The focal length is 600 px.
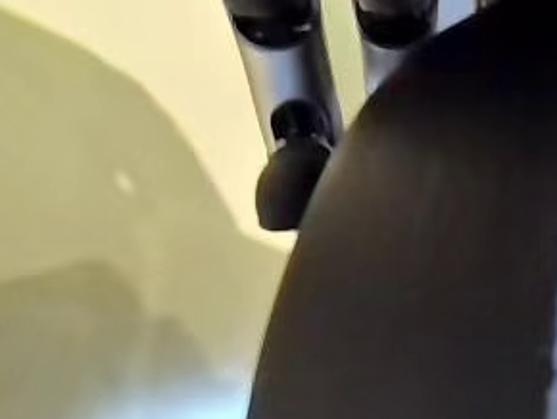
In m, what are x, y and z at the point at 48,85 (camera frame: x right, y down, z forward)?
(-0.052, -0.027, 0.171)

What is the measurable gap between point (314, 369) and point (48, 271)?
0.108 meters

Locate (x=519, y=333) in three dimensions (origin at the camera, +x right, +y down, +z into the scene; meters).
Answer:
(0.021, 0.011, 0.050)

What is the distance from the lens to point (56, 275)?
0.521 ft

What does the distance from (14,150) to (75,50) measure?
33mm

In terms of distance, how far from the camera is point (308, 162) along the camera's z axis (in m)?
0.107

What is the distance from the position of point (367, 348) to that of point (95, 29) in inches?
5.76

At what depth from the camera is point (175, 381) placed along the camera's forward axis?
177 millimetres

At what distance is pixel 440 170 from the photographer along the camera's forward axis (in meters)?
0.064

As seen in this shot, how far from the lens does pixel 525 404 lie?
47mm

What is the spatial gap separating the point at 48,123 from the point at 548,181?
0.454 ft

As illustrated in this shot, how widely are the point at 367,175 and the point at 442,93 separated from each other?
1.2cm

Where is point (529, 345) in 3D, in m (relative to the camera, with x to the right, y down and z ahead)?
(0.022, 0.012, 0.049)

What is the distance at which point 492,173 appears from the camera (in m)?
0.059

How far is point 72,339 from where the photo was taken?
157mm

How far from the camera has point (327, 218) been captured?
0.074 metres

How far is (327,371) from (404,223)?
18 mm

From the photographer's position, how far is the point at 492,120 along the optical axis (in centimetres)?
6.1
